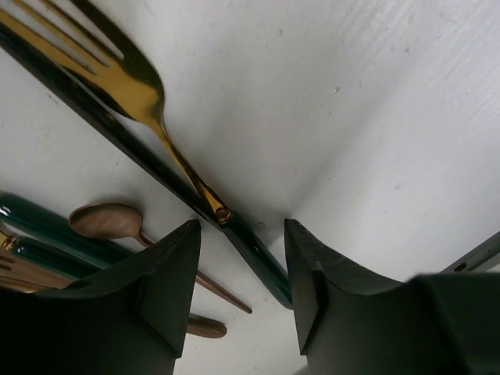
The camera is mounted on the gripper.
Suppose the picture is mirrored top-to-bottom. Is the copper spoon at (105, 220) then to the right or left of the dark green handle at (262, 261)?
[a] left
[b] right
Answer: a
Which border of the image, left or right, is farther from the copper spoon at (105, 220)?
[a] left
[b] right
Answer: b
If the arm must grab whichever item is horizontally nearer the left edge of the image, which does it take, the gold fork at (126, 77) or the dark green handle at (262, 261)?
[a] the gold fork
[b] the dark green handle
Answer: a
